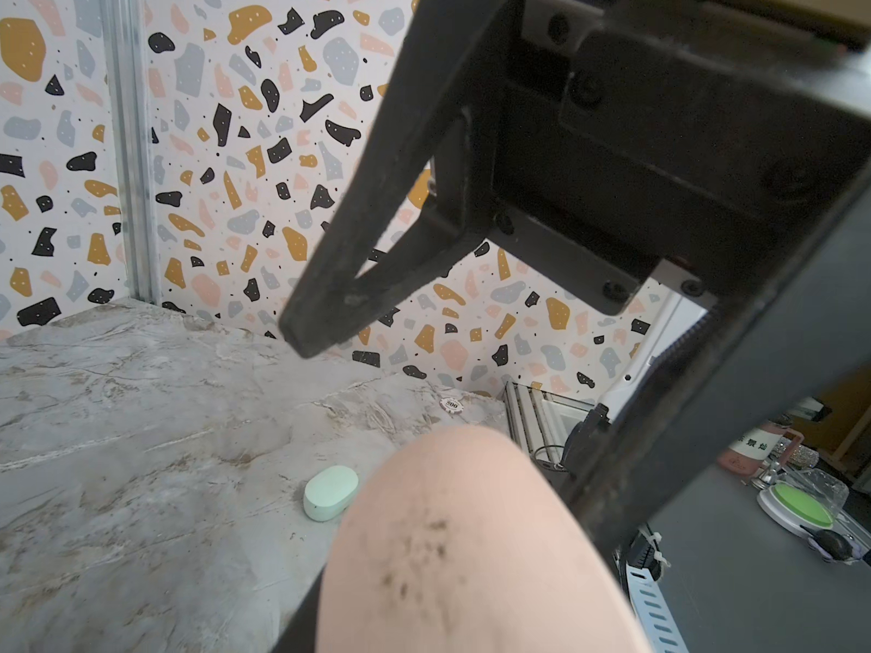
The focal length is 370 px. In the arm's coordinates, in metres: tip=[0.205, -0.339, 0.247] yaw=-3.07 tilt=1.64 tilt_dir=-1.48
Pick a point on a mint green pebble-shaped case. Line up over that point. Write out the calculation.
Mint green pebble-shaped case: pixel (329, 491)
Where the gripper would land: below the image
Gap right in the image ~ -0.057 m
Gap up in the image ~ 0.224 m
Image right, in the arm's axes = (cos(yaw), sin(yaw)) = (cos(-3.07), sin(-3.07)) = (-0.997, -0.072)
Image up, in the arm's axes = (-sin(yaw), cos(yaw)) = (0.072, -0.997)
Move = gap right * image right + gap up * image up = -0.057 * (-0.997, -0.072) + 0.224 * (0.072, -0.997) = (0.073, -0.219) m
New position = tip + move = (0.205, -0.339) + (0.073, -0.219) = (0.278, -0.558) m
Distance to move = sqrt(0.073**2 + (-0.219)**2) = 0.231 m
Already lined up (within 0.02 m)? 0.231 >= 0.02, so no
